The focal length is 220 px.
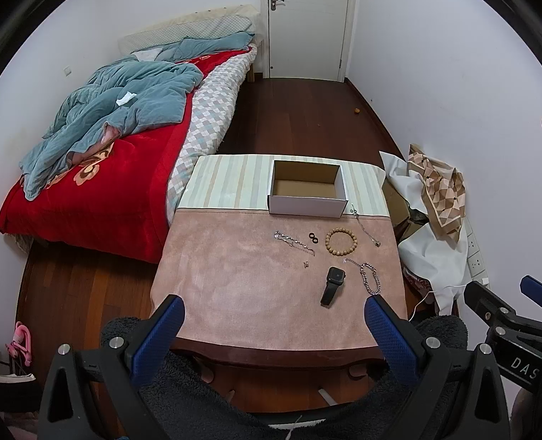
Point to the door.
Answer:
[307, 33]

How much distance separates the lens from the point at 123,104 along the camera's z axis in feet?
2.224

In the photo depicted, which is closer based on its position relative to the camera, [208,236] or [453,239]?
[208,236]

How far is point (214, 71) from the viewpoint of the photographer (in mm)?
1087

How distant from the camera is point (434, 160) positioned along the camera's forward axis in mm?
844

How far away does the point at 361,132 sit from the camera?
1.503 meters

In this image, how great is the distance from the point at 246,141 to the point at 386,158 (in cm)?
89.7

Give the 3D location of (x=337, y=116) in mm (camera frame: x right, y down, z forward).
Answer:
(551, -866, 1619)

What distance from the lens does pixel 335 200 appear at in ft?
1.549

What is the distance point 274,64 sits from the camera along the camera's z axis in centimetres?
197.0

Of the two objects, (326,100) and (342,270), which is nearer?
(342,270)

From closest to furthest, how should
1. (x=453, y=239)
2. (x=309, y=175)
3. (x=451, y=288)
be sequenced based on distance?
(x=309, y=175) < (x=451, y=288) < (x=453, y=239)

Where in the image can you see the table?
(272, 297)

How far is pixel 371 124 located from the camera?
158.2 cm

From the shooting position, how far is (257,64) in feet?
6.457

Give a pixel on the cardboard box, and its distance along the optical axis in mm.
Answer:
(306, 190), 574 mm

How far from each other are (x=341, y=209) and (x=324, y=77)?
2.324 m

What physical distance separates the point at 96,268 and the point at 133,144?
739 millimetres

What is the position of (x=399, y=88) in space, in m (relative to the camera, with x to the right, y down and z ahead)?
(0.870, -0.921, 1.110)

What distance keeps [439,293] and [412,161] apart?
0.665 meters
